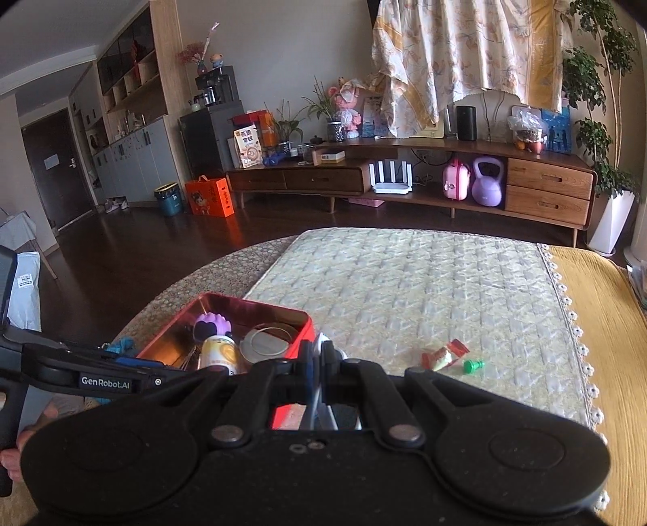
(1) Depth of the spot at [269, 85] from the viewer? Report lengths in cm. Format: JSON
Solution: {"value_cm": 198.3}
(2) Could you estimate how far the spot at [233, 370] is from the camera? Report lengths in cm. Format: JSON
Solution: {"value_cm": 31.5}
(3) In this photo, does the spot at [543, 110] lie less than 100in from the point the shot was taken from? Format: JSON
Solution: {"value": true}
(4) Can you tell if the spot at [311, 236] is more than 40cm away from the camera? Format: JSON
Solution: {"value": true}
